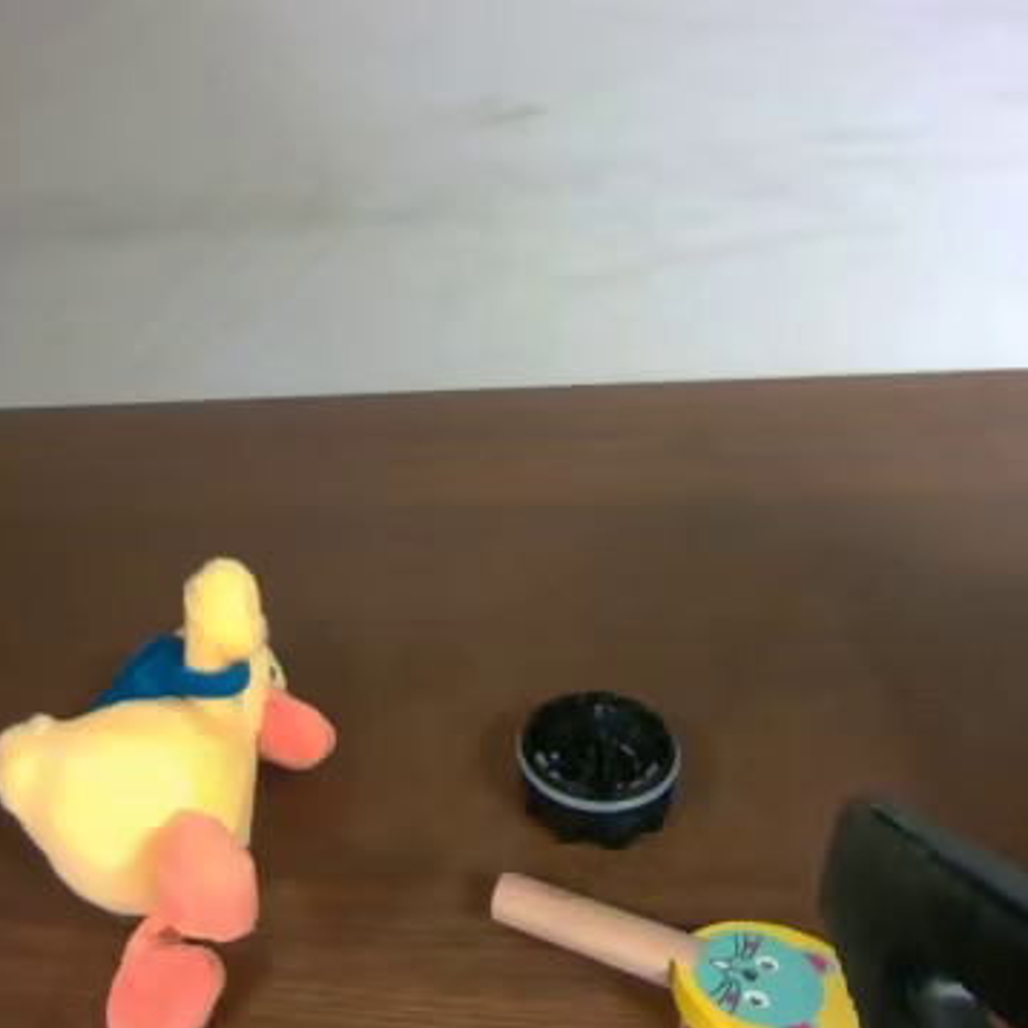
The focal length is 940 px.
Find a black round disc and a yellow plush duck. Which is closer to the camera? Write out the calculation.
Black round disc: at (598, 762), depth ≈ 30.3 cm
Yellow plush duck: at (159, 805), depth ≈ 26.7 cm
Depths: 26.7 < 30.3
Closer to the camera: yellow plush duck
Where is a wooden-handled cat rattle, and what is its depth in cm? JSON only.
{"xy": [704, 963], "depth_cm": 24.2}
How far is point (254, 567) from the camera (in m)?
0.466
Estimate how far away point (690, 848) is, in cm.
29.5
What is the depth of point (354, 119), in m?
0.553
